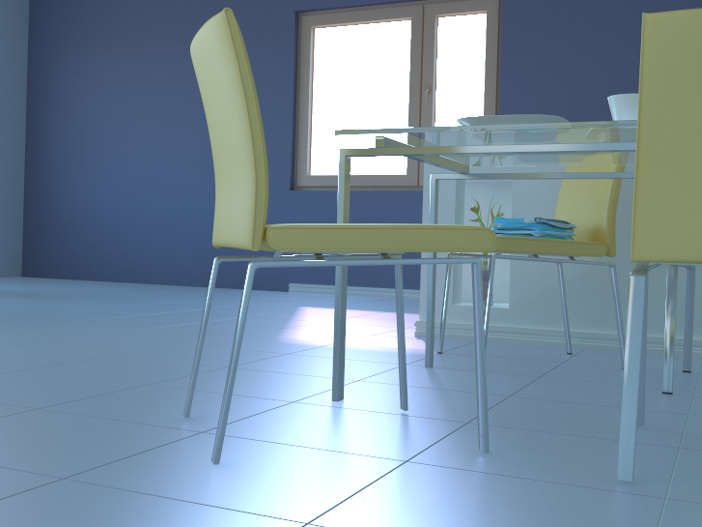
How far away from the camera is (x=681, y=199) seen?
1.29m

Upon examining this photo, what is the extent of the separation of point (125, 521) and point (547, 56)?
4.76 metres

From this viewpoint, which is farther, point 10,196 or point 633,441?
point 10,196

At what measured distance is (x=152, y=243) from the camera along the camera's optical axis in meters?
6.48

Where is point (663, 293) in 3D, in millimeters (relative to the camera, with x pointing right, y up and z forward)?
(1066, -102, 2951)

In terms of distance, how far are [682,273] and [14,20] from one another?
583 centimetres

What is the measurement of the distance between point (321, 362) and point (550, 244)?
29.3 inches

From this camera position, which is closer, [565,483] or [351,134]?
[565,483]

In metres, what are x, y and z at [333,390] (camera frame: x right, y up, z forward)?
(-0.04, -0.28, 1.88)

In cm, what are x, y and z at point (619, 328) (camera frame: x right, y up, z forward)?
(79, -19, 254)

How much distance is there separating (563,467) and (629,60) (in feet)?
13.8

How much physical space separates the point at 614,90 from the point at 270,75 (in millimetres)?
2354

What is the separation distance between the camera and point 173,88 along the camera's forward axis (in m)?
6.40

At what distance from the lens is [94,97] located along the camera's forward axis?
6.70 m

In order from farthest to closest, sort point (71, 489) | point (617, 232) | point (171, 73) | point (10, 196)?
point (10, 196) > point (171, 73) > point (617, 232) > point (71, 489)

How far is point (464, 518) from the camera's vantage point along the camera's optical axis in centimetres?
110

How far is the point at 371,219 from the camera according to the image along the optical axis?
5.76 meters

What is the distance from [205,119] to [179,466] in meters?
5.24

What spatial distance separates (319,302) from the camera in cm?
508

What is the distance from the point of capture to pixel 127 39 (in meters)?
6.57

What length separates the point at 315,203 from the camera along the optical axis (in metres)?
5.93

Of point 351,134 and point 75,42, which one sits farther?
point 75,42

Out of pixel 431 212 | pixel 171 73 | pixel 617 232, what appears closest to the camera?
pixel 431 212
